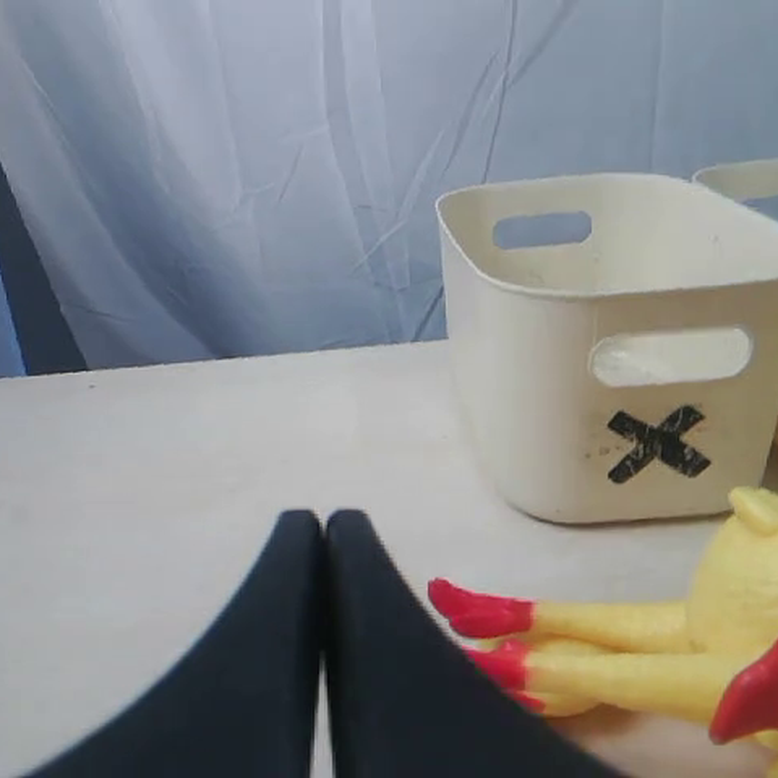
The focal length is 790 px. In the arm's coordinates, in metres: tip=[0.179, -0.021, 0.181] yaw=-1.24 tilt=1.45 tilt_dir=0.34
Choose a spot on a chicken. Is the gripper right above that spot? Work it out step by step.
Chicken: at (566, 657)
Where the gripper would land: below the picture
Offset right in the picture ≈ 0.084 m
Offset up in the picture ≈ 0.125 m
Picture right, in the arm's axes = (cos(yaw), sin(yaw)) = (cos(-1.24), sin(-1.24)) = (0.325, -0.946)
Picture up, in the arm's axes = (-sin(yaw), cos(yaw)) = (0.946, 0.325)
Move = offset right * picture right + offset up * picture up = 0.084 * (0.325, -0.946) + 0.125 * (0.946, 0.325) = (0.146, -0.039) m
New position = tip + move = (0.179, -0.021) + (0.146, -0.039) = (0.325, -0.060) m
Length of the move = sqrt(0.146^2 + (-0.039)^2) = 0.151 m
Lined up (within 0.02 m)? 0.151 >= 0.02, so no
